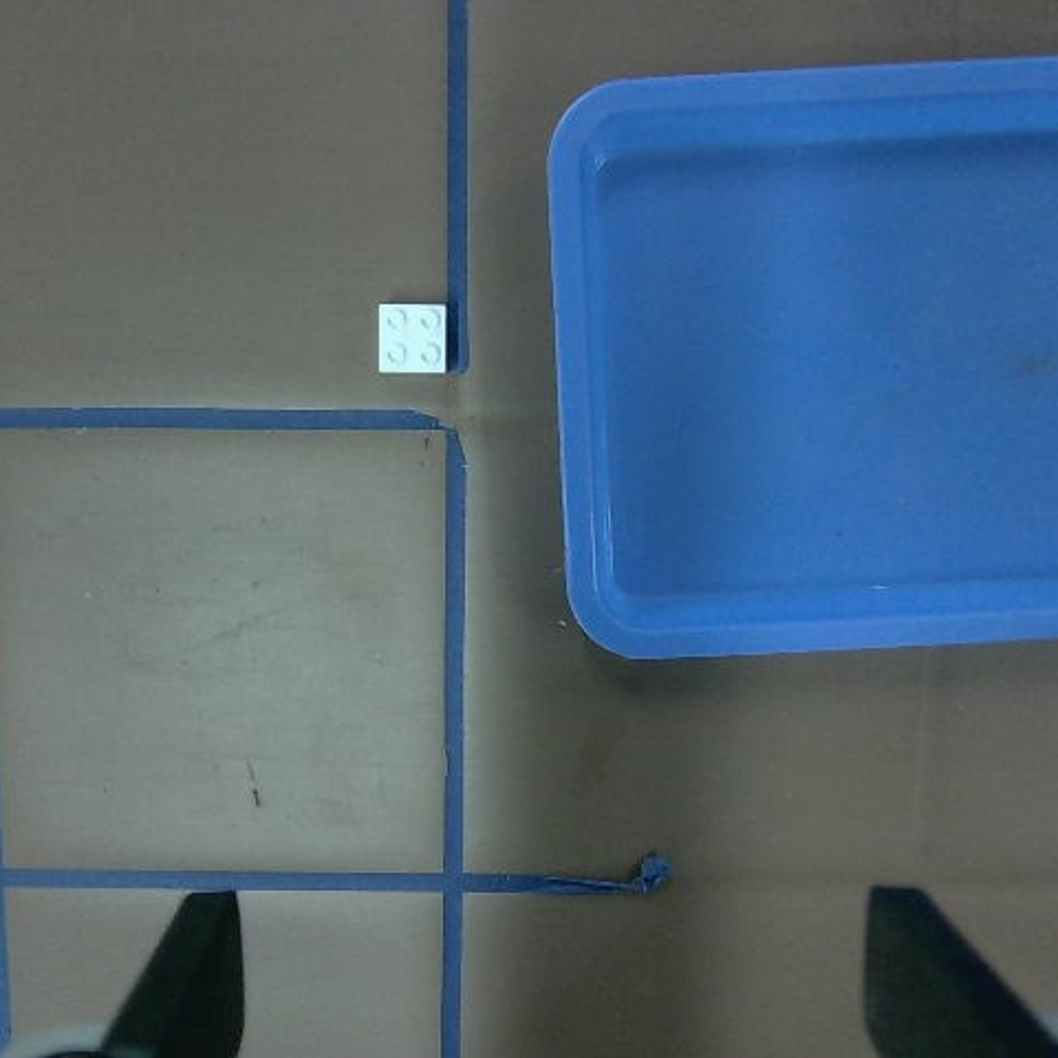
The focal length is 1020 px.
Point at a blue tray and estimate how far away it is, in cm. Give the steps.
Location: (867, 298)
Edges: (861, 69), (888, 644)
Size in the image = √((888 − 861)² + (644 − 69)²) = 576 px
Physical size ≈ 26.6 cm
Depth = focal length × physical size ÷ size in the image = 1020 × 26.6 ÷ 576 = 47.1 cm
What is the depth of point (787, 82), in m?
0.462
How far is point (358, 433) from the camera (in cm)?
51.2
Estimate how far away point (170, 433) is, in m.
0.514
